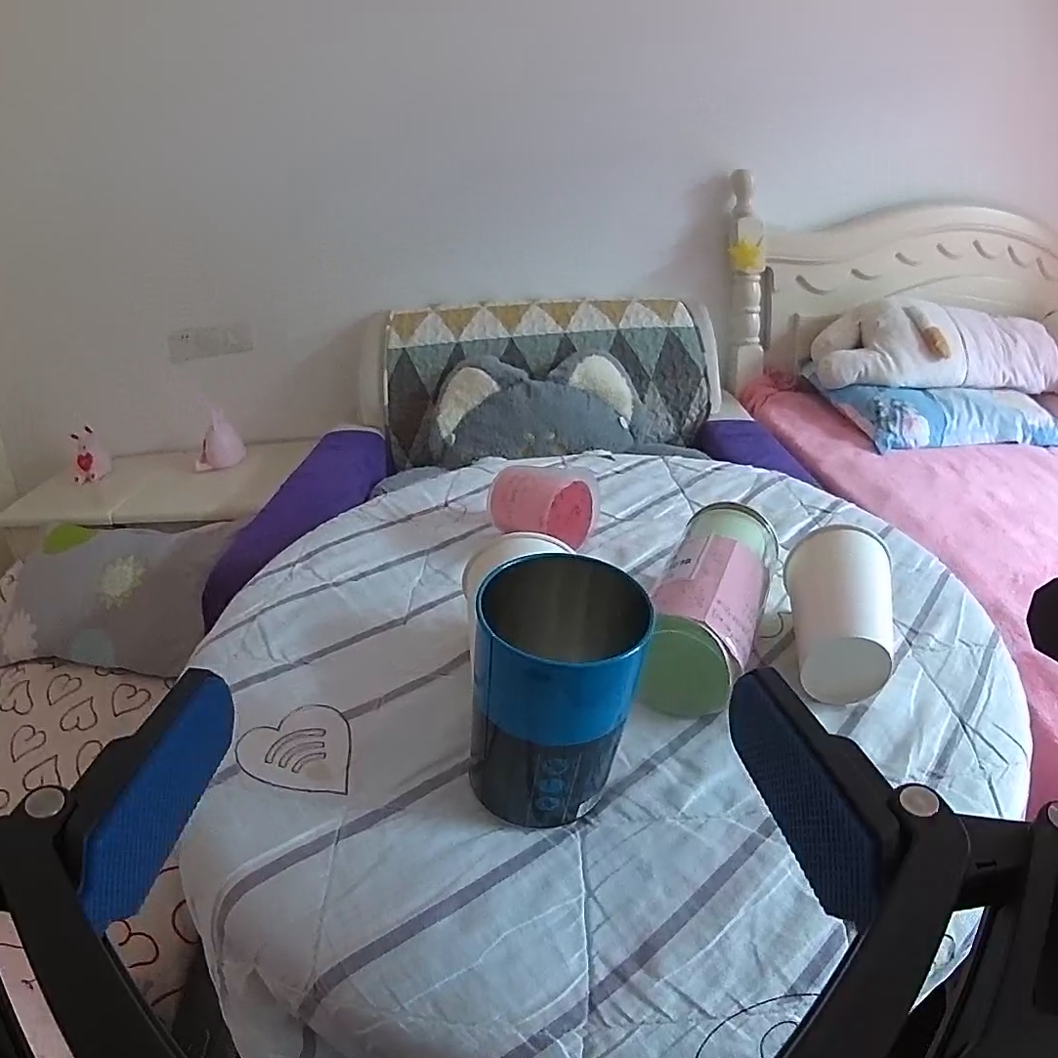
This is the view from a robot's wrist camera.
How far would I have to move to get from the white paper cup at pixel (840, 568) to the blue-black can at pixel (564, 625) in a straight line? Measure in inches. About 6.6 inches
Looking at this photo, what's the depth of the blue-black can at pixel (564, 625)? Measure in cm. About 23.9 centimetres
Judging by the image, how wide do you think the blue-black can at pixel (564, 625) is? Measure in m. About 0.057 metres
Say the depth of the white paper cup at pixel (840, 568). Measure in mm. About 283 millimetres
